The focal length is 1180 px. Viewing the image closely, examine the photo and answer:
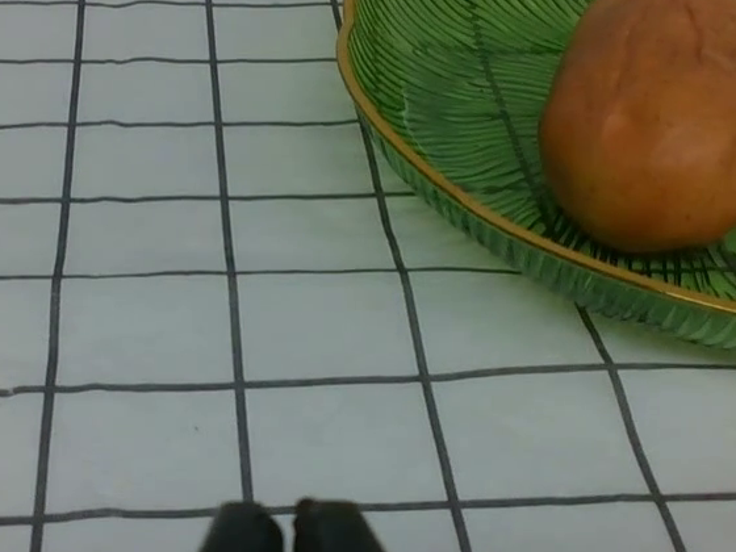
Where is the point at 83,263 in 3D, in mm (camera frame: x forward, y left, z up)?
(328, 80, 4)

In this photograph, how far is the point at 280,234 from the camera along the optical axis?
1.142 feet

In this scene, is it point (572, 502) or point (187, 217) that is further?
point (187, 217)

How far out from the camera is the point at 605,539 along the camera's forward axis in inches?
10.98

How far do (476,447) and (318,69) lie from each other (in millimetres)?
176

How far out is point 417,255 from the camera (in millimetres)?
347

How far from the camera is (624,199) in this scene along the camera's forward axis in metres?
0.32

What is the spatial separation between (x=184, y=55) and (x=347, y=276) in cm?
12.6

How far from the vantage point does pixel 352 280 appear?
0.34m

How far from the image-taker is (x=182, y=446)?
0.28 metres

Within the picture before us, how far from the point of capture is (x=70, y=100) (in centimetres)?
38.7

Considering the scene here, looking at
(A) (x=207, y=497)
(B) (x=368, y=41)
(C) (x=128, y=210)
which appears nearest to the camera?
(A) (x=207, y=497)

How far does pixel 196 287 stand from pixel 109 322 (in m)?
0.03

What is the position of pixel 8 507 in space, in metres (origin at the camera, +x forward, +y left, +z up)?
(0.264, 0.082, -0.053)

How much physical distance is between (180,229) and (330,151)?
63mm

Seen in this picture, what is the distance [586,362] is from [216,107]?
0.502 ft

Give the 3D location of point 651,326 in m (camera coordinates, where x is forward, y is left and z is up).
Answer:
(0.311, -0.072, -0.013)

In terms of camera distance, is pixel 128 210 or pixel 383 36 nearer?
pixel 128 210

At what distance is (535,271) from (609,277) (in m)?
0.03

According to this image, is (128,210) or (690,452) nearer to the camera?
(690,452)

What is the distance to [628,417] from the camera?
1.014 feet

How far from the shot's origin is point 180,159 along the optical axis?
36.9cm

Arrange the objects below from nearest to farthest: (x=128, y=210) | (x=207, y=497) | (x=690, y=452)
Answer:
(x=207, y=497) < (x=690, y=452) < (x=128, y=210)
